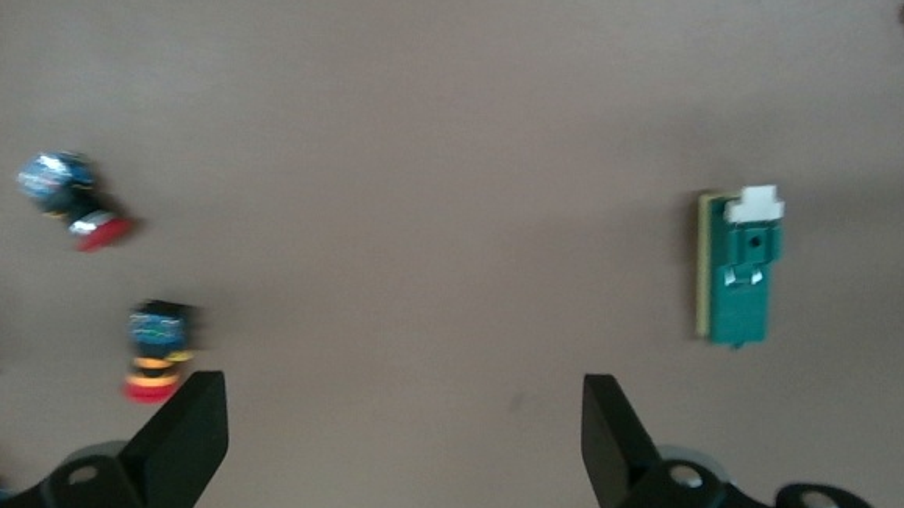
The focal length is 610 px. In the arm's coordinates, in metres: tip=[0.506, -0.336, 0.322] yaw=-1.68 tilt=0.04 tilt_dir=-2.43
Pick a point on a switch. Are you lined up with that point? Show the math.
Switch: at (742, 266)
Where the gripper would land: (418, 208)
Offset right in the image ≈ 0.253 m
Offset up in the image ≈ -0.048 m
Image right, in the arm's axes = (cos(yaw), sin(yaw)) = (cos(-1.68), sin(-1.68)) = (-0.109, -0.994)
Image up, in the arm's axes = (-sin(yaw), cos(yaw)) = (0.994, -0.109)
Move = offset right × image right + offset up × image up = 0.253 × (-0.109, -0.994) + (-0.048) × (0.994, -0.109) = (-0.075, -0.246) m
New position = tip + move = (0.506, -0.336) + (-0.075, -0.246) = (0.431, -0.582) m
Distance to move = √((-0.075)² + (-0.246)²) = 0.257 m
Lined up (within 0.02 m)? 0.257 ≥ 0.02, so no
